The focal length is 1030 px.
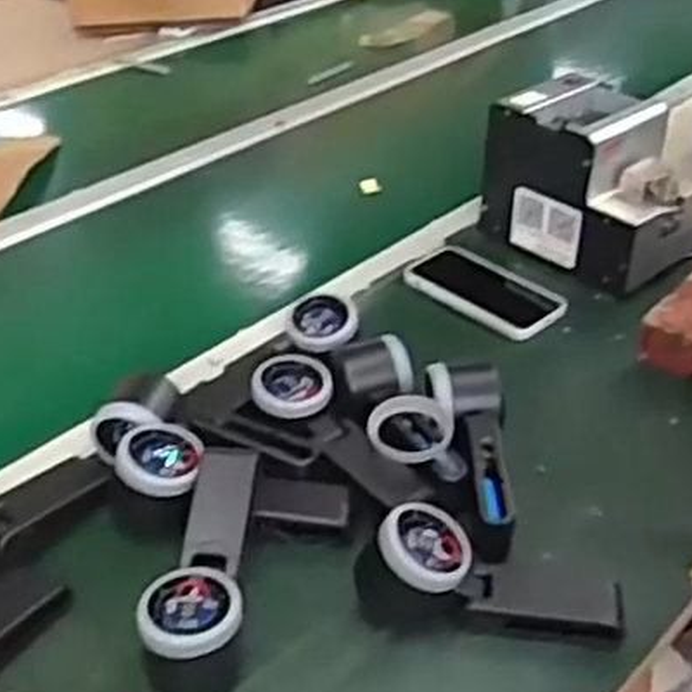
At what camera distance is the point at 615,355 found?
99.6cm

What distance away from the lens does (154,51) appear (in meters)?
1.652

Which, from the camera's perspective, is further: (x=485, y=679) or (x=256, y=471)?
(x=256, y=471)

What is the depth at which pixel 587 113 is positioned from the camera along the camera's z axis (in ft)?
3.369

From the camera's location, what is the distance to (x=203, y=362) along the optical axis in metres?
0.893

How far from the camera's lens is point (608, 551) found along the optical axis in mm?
690

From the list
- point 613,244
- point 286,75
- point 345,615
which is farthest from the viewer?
point 286,75

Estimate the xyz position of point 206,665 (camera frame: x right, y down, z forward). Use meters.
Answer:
(-0.084, 0.194, 0.631)

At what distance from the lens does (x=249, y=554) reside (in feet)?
2.250

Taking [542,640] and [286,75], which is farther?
[286,75]

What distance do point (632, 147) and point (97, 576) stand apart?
2.018 ft

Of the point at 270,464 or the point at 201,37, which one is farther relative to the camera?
the point at 201,37

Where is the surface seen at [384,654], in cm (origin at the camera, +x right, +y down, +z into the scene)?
(2.4, 19.1, 63.8)

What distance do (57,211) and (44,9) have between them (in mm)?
789

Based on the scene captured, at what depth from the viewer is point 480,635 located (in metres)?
0.652

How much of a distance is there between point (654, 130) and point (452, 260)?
0.229 meters

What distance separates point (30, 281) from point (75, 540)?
453 millimetres

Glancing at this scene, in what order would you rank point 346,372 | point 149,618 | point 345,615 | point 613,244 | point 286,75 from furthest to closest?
point 286,75 > point 613,244 > point 346,372 > point 345,615 > point 149,618

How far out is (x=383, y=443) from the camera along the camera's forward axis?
72.9 cm

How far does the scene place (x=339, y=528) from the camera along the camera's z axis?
69.6cm

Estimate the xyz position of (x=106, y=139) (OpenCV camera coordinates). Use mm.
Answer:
(-367, -318, 1583)

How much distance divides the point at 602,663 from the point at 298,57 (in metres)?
1.489

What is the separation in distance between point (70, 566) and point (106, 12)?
1175 millimetres
